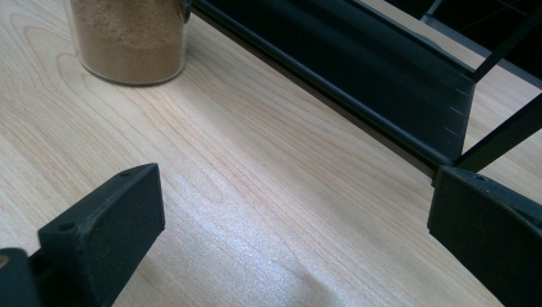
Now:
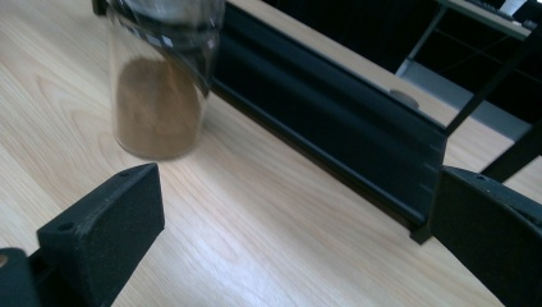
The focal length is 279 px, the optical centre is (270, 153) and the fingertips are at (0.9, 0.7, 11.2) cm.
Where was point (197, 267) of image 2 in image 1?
[172, 207]
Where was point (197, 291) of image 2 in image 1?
[170, 237]
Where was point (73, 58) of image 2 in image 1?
out of view
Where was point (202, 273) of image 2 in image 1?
[178, 213]
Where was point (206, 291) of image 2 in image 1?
[181, 234]
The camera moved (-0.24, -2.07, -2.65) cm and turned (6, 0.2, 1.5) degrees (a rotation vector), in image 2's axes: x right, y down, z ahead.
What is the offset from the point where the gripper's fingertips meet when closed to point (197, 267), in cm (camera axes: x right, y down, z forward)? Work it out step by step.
Same point in image 1: (172, 207)
Lens distortion: small
Corrected for the turn = (172, 207) rotated by (-6, -0.2, -1.5) degrees = (170, 241)
Disparity in x = 170 − 197 = -27 px
Pixels from centre = 170 − 270 = -100 px
Depth = (focal length × move right − pixels from centre × move ahead) / disparity = (279 × (-0.24) − (-100) × (-2.65)) / (-27) = (-66.96 − 265) / (-27) = -331.96 / (-27) = 12.3 cm
Right of the camera = (x − centre x) × depth / focal length = (197 − 270) × 12.3 / 279 = -3.2 cm
Down from the camera = (y − centre y) × depth / focal length = (267 − 153) × 12.3 / 279 = 5.0 cm
Offset = (right, down, depth) − fingertips = (-3.2, 5.0, 12.3) − (0.9, 0.7, 11.2) = (-4.1, 4.3, 1.1) cm
Would closing now pinch that exact spot? no
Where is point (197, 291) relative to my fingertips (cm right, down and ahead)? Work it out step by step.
Same point in image 1: (170, 237)
Lens distortion: small
Corrected for the turn = (170, 237) rotated by (-6, -0.2, -1.5) degrees = (168, 273)
Disparity in x = 168 − 197 = -29 px
Pixels from centre = 168 − 270 = -102 px
Depth = (focal length × move right − pixels from centre × move ahead) / disparity = (279 × (-0.24) − (-102) × (-2.65)) / (-29) = (-66.96 − 270.3) / (-29) = -337.26 / (-29) = 11.6 cm
Right of the camera = (x − centre x) × depth / focal length = (197 − 270) × 11.6 / 279 = -3.0 cm
Down from the camera = (y − centre y) × depth / focal length = (291 − 153) × 11.6 / 279 = 5.7 cm
Offset = (right, down, depth) − fingertips = (-3.0, 5.7, 11.6) − (0.9, 0.7, 11.2) = (-3.9, 5.0, 0.4) cm
Would closing now pinch that exact spot? no
